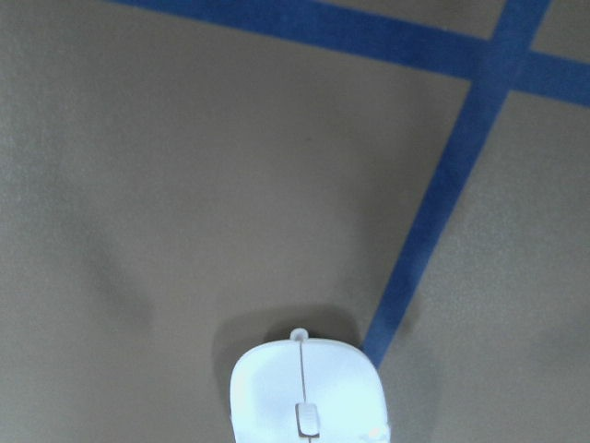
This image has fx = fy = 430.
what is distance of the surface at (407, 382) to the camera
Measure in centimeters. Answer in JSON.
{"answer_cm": 16.7}
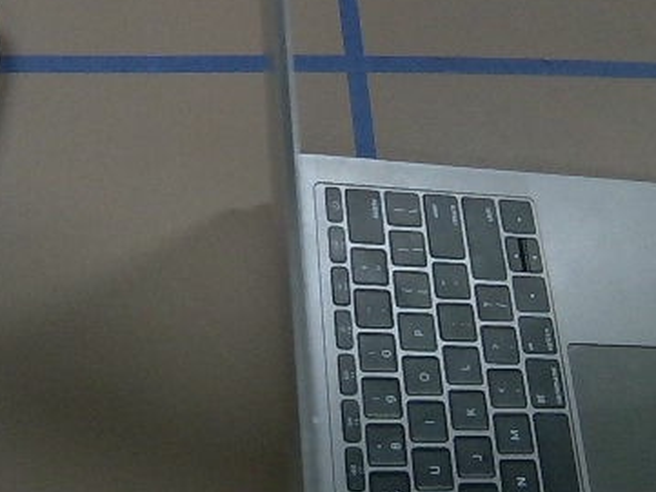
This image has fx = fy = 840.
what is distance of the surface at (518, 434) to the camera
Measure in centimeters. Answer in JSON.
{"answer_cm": 36.6}
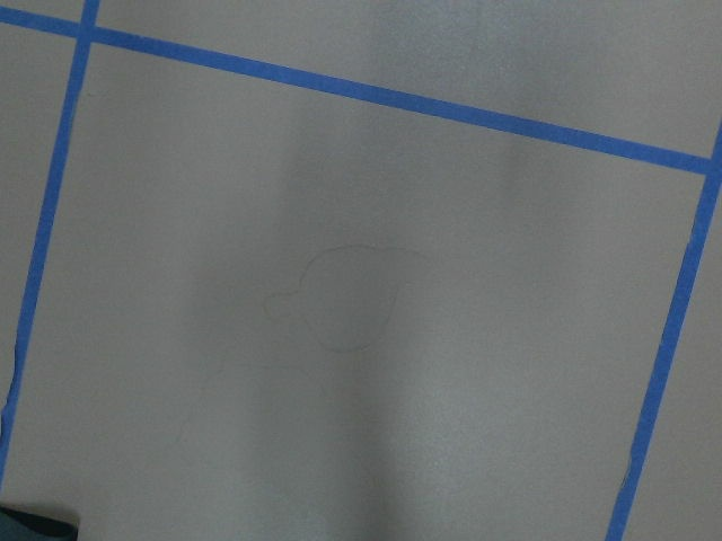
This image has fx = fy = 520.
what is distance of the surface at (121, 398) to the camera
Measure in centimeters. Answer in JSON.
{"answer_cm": 34.6}
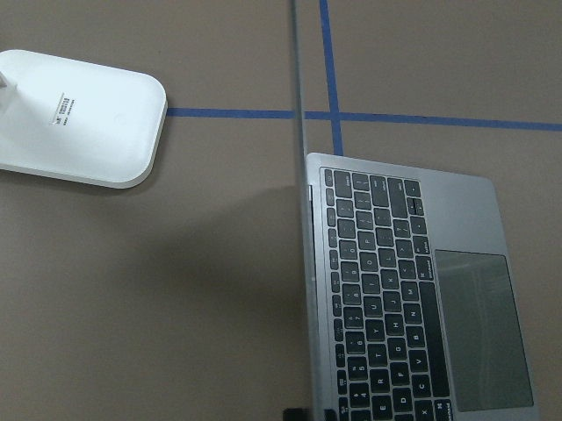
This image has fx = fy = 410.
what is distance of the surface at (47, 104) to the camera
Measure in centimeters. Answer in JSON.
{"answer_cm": 38.2}
